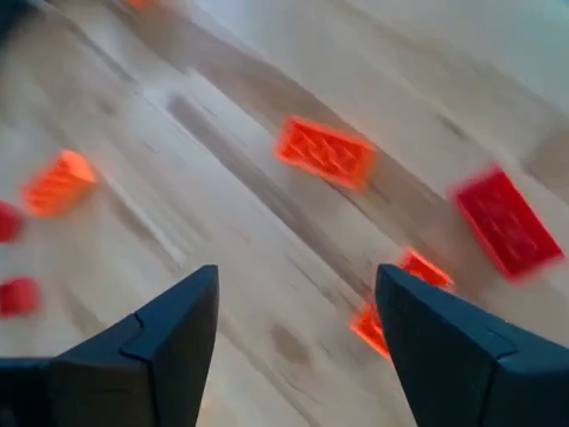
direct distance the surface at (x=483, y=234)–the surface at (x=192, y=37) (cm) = 28.3
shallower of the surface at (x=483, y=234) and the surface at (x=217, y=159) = surface at (x=483, y=234)
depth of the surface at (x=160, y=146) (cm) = 33.8
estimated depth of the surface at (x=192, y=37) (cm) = 33.9
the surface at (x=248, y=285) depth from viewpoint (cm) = 30.1
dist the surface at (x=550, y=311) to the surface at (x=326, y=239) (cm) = 14.6
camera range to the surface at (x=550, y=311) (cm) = 24.2
